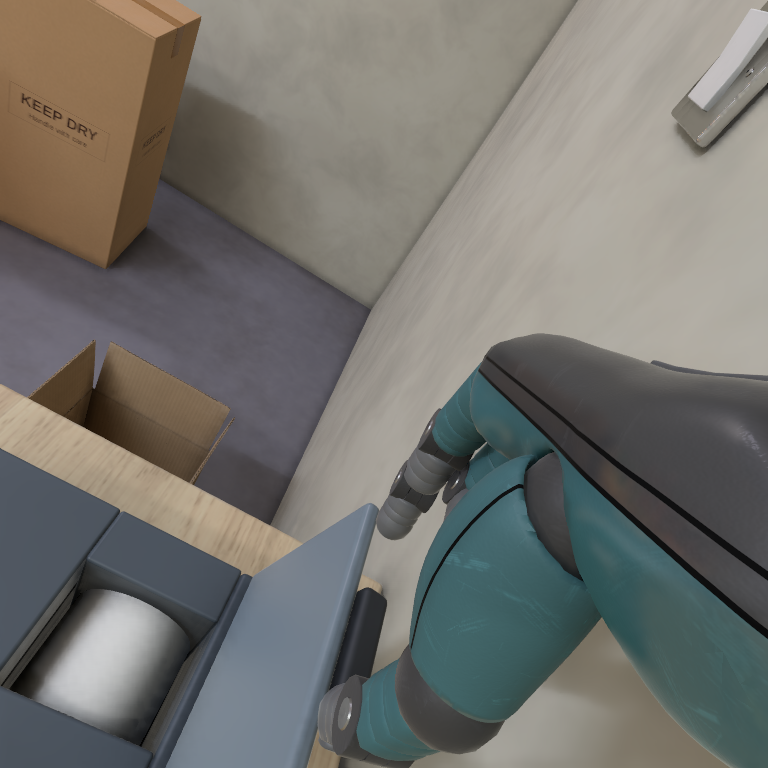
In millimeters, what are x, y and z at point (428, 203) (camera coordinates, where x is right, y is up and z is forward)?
(158, 639, 1914)

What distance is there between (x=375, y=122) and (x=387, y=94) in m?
0.094

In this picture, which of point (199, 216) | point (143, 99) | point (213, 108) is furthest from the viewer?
point (199, 216)

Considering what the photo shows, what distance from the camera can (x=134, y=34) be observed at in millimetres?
1219

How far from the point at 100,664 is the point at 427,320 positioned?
745 mm

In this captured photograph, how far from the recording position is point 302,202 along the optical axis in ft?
6.611

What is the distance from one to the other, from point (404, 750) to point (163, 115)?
1734mm

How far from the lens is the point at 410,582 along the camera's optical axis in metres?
0.400

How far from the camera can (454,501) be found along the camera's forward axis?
0.558ft

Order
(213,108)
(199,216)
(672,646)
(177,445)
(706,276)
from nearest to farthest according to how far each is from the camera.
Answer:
(672,646), (706,276), (177,445), (213,108), (199,216)

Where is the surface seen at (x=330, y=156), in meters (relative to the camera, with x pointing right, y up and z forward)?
(-0.187, 0.795, 1.889)

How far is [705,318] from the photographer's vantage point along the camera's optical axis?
25.6 centimetres

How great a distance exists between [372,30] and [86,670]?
183.6cm

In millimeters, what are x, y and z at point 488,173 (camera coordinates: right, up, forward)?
(238, 480, 1231)

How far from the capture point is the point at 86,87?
130.5 centimetres

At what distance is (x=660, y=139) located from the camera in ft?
1.391

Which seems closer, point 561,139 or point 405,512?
point 405,512

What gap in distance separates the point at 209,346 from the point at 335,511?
105.7 cm

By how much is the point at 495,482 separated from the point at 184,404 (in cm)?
109.9

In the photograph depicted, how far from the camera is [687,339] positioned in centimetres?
26.0

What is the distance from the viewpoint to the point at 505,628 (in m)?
0.086

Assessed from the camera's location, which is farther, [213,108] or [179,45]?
[213,108]
